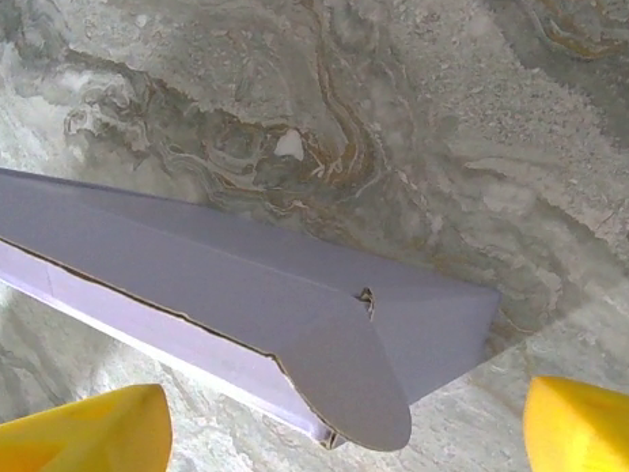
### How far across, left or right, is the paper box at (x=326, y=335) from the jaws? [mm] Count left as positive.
+4

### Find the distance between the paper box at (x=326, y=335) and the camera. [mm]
120

